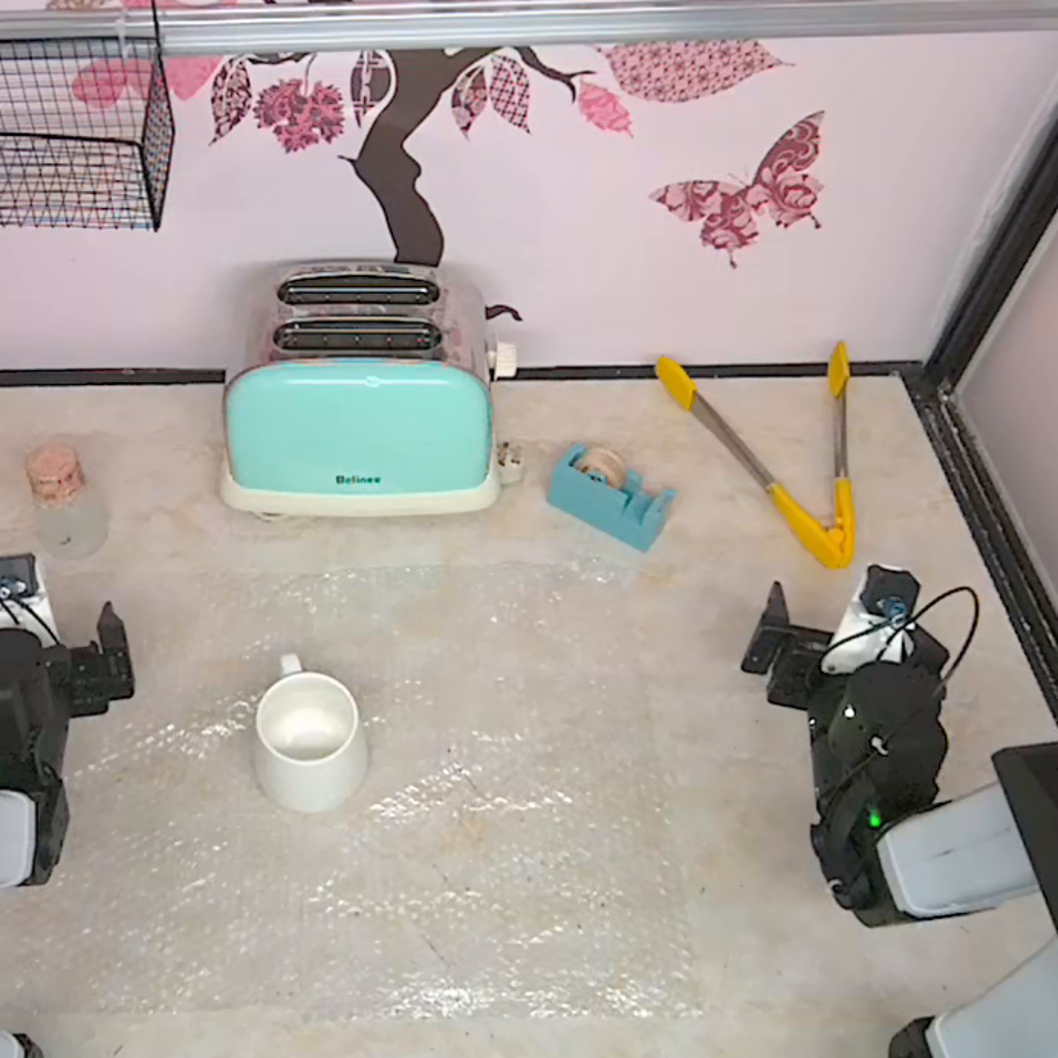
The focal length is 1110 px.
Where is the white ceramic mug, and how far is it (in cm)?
(309, 754), 85.7 cm
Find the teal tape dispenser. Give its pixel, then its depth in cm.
(595, 488), 107.2 cm
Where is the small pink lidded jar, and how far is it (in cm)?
(72, 528), 107.7 cm
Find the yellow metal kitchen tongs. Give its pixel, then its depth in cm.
(835, 540), 106.0 cm
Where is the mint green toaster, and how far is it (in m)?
(366, 386), 0.983 m
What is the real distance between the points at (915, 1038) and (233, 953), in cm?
47.0
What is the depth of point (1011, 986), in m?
0.588
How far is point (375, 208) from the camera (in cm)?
112.8
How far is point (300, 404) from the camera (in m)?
1.017
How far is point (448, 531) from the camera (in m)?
1.098
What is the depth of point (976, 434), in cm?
124.2
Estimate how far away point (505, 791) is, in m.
0.925
